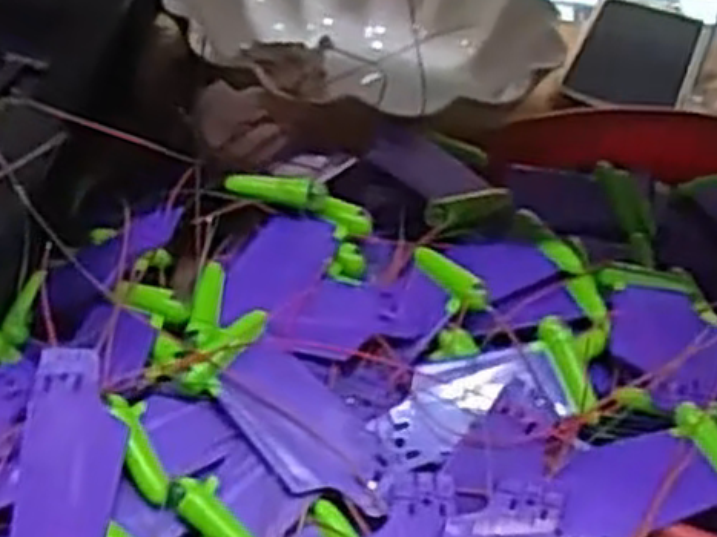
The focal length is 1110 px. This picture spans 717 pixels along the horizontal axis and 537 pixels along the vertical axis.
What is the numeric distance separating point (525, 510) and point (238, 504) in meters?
0.10

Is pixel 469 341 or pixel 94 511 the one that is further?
pixel 469 341

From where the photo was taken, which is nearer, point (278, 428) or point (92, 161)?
point (278, 428)

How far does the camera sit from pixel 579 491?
39.8 cm

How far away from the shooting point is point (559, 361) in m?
0.43

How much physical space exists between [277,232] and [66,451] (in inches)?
5.12

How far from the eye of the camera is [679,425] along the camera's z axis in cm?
42.0

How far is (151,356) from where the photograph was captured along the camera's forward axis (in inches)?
16.72

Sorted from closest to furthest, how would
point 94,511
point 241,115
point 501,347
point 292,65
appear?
1. point 94,511
2. point 501,347
3. point 241,115
4. point 292,65

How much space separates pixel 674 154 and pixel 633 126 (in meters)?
0.03

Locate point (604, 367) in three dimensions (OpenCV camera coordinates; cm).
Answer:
(10.0, 4.1, 45.8)

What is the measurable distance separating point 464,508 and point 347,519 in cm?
4.2

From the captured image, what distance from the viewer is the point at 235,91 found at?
1.795ft

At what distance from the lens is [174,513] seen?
38.9cm

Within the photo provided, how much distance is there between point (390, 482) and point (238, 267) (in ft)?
0.36

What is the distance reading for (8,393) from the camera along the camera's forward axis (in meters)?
0.41

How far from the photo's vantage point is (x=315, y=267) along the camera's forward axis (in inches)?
17.99

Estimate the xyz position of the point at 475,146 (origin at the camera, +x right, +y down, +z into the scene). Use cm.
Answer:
(5.7, -6.0, 54.9)

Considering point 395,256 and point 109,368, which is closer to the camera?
point 109,368

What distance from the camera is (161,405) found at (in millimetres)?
406

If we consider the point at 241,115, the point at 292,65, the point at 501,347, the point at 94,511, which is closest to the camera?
the point at 94,511

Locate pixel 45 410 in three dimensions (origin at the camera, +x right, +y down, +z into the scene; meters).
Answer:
(-0.112, 0.051, 0.394)
